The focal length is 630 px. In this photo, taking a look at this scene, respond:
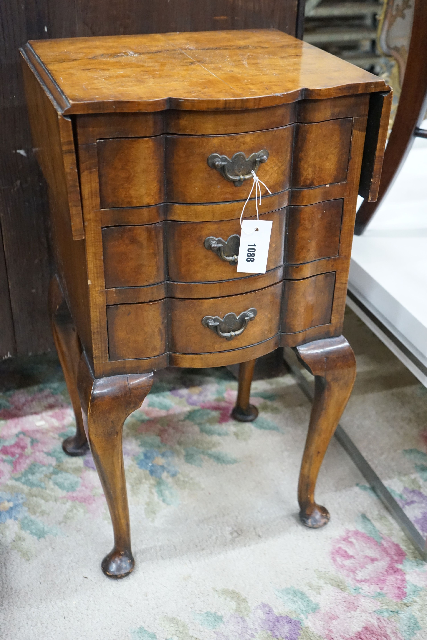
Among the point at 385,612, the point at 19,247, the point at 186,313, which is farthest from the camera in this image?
the point at 19,247

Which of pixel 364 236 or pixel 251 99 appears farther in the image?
pixel 364 236

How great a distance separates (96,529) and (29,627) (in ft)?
0.75

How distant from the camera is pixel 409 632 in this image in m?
1.10

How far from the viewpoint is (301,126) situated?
90cm

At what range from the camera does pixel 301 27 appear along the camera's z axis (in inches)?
52.1

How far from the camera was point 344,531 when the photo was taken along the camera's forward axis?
1.30 m

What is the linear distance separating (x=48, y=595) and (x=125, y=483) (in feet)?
0.88

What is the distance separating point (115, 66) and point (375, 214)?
0.73 m

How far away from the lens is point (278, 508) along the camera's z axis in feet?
4.42

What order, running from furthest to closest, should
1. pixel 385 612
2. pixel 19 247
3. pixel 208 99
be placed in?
pixel 19 247 > pixel 385 612 > pixel 208 99

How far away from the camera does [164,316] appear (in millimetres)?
971

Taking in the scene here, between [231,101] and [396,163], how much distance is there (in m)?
0.66

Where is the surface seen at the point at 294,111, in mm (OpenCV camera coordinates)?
(114, -293, 891)

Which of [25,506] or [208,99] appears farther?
[25,506]

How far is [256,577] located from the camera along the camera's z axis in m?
1.20

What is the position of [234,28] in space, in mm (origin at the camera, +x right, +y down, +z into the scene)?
(43, -592, 1290)

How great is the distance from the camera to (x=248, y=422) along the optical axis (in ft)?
5.17

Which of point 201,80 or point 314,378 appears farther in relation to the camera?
point 314,378

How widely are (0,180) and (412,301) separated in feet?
2.82

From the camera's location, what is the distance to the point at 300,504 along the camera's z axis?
130 cm

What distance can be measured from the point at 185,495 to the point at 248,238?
2.22 ft

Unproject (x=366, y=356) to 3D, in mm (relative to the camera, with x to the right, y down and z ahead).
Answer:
(433, 103, 1798)
